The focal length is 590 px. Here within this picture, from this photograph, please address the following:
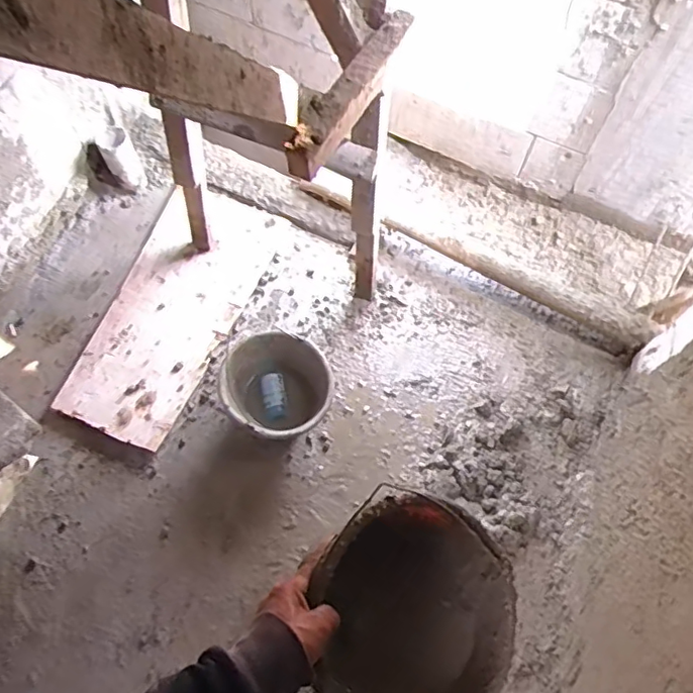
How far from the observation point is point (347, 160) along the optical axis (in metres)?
1.12

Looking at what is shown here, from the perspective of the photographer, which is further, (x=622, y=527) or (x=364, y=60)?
(x=622, y=527)

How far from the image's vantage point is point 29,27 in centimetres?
32.1

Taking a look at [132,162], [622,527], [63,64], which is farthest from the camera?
[132,162]

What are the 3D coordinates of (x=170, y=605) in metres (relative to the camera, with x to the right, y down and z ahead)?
(-0.378, 0.555, 1.265)

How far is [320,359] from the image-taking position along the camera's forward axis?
1356 millimetres

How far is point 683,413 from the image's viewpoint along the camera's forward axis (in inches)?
44.66

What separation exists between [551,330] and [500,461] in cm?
42.3

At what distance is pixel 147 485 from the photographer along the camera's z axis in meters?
1.38

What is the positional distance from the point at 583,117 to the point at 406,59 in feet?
1.58

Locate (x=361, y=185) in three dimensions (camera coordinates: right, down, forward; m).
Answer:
(0.030, -0.333, 1.220)

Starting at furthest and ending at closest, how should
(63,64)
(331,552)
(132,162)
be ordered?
(132,162), (331,552), (63,64)

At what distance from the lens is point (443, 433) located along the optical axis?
58.65 inches

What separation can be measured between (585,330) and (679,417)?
19.78 inches

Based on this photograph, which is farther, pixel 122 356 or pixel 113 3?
pixel 122 356

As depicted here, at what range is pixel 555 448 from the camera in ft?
4.88

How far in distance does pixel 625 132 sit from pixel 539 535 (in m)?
1.01

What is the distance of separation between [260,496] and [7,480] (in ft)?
1.85

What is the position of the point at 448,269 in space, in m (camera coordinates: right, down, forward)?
(0.291, -0.222, 1.694)

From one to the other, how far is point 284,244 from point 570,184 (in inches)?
32.62

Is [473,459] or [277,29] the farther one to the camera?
[277,29]

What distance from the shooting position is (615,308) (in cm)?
151.5

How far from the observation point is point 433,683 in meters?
0.63
